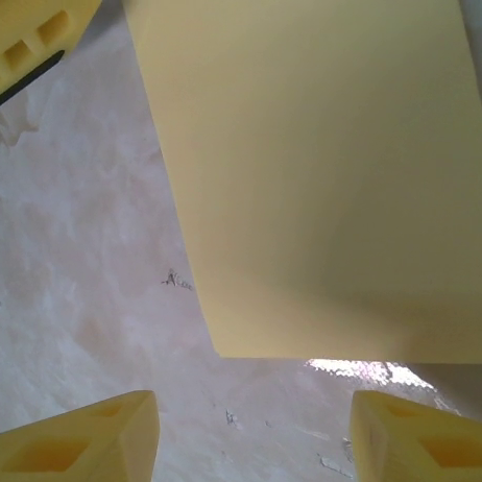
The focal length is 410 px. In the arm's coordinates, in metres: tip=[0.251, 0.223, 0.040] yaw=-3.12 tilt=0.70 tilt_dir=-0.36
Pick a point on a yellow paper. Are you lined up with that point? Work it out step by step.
Yellow paper: at (320, 124)
Going straight down, the gripper lands at: (321, 360)
Gap right in the image ≈ -0.001 m
Gap up in the image ≈ 0.064 m
Image right, in the arm's axes = (cos(yaw), sin(yaw)) = (cos(-3.12), sin(-3.12)) = (-1.000, -0.022)
Image up, in the arm's axes = (-sin(yaw), cos(yaw)) = (0.022, -1.000)
Move = gap right × image right + gap up × image up = -0.001 × (-1.000, -0.022) + 0.064 × (0.022, -1.000) = (0.002, -0.064) m
Goal = tip + move = (0.251, 0.223) + (0.002, -0.064) = (0.253, 0.159) m
Length of the move = √(0.002² + (-0.064)²) = 0.064 m
Lined up (within 0.02 m)? 0.064 ≥ 0.02, so no
